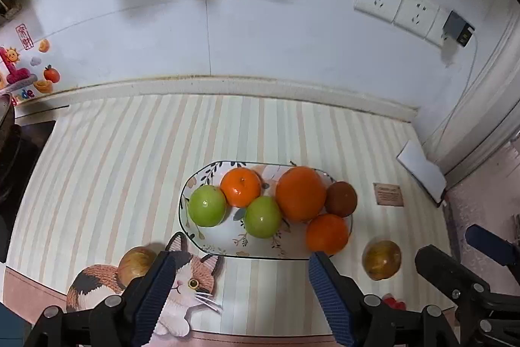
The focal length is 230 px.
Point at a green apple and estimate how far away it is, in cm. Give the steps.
Location: (263, 214)
Edges: (258, 237), (268, 196)
Size in pixels = sqrt((268 - 258)**2 + (237 - 196)**2) = 42 px
True size ~ 6.0 cm
Depth = focal length * true size / size in pixels = 230 * 6.0 / 42 = 32.9 cm
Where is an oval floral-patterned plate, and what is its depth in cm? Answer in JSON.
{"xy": [227, 238], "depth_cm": 35.4}
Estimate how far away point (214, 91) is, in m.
0.504
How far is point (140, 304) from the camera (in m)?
0.075
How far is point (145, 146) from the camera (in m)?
0.439
